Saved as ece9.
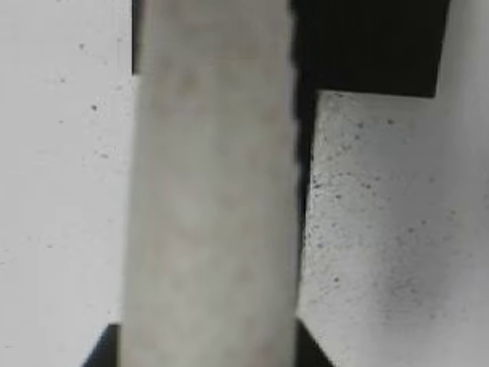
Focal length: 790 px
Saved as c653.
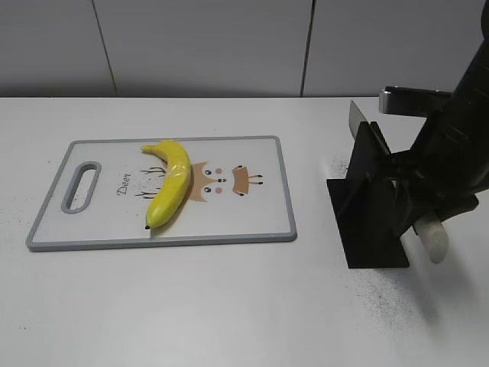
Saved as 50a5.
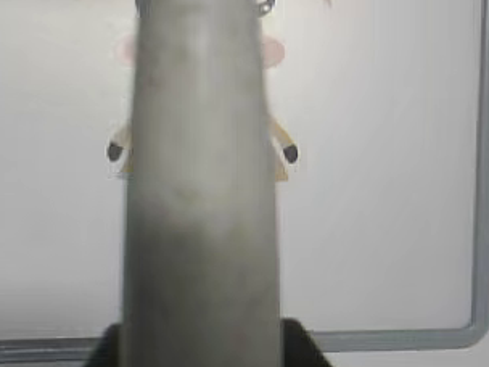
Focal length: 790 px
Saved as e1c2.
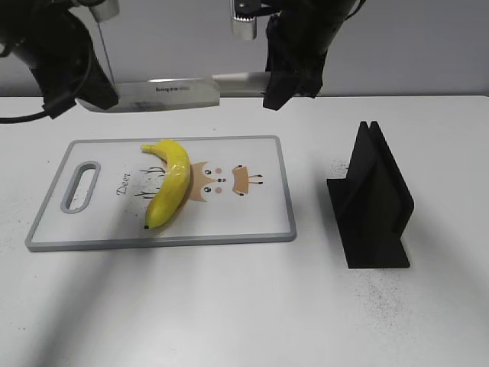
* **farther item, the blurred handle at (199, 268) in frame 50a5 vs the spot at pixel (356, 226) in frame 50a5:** The spot at pixel (356, 226) in frame 50a5
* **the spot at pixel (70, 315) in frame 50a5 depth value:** 27.2 centimeters
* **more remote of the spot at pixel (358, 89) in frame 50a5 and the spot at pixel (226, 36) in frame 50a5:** The spot at pixel (358, 89) in frame 50a5
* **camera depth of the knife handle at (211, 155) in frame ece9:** 8.6 centimeters
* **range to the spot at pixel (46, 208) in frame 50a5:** 27.0 centimeters
